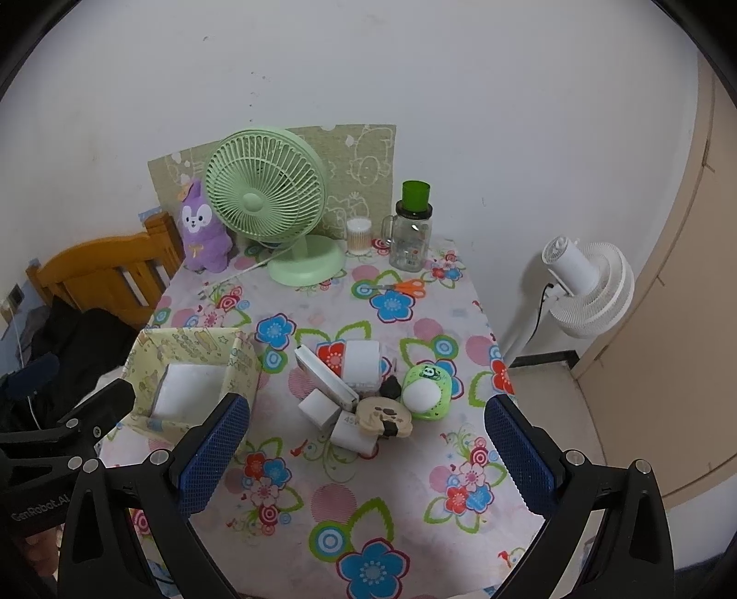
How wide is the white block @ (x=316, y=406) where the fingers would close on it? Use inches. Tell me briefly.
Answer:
My estimate is 2.1 inches.
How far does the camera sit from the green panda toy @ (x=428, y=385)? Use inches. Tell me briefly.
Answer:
Around 15.2 inches.
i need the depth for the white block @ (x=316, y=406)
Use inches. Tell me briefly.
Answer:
Close to 14.5 inches.
